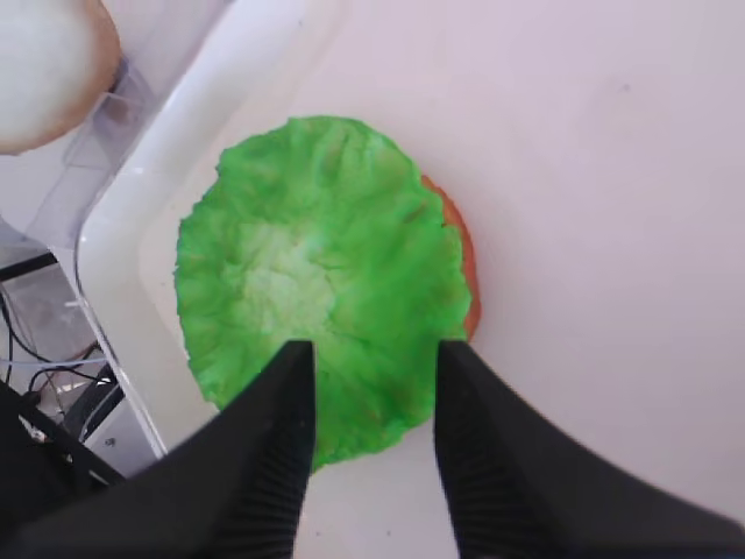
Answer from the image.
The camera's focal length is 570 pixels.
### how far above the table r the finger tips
3 in

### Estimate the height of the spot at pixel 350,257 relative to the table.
2 in

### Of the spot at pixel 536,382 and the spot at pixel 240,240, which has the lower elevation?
the spot at pixel 536,382

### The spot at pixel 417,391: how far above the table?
2 in

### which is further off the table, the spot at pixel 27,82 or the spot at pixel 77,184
the spot at pixel 27,82

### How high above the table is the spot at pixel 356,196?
2 in

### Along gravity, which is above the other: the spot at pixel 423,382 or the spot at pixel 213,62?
the spot at pixel 423,382

